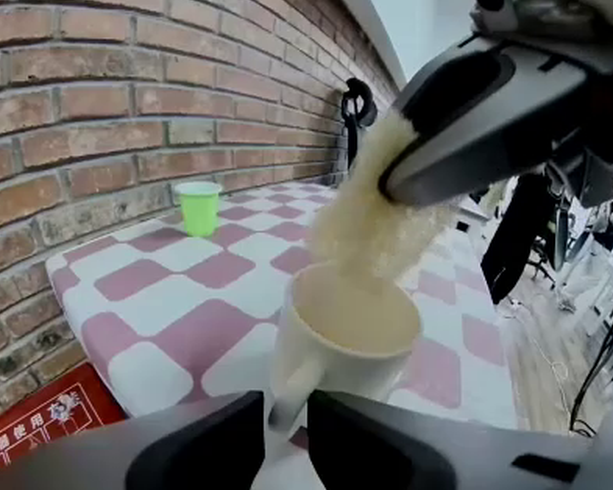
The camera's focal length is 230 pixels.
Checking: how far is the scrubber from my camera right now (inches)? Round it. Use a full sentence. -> From the lens, the scrubber is about 5 inches away.
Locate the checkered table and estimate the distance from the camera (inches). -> x=164, y=336, 7 inches
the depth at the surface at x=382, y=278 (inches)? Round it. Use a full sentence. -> The estimated depth of the surface at x=382, y=278 from the camera is 6 inches.
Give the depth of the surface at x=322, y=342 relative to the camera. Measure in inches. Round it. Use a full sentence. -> The range from the camera to the surface at x=322, y=342 is 5 inches.
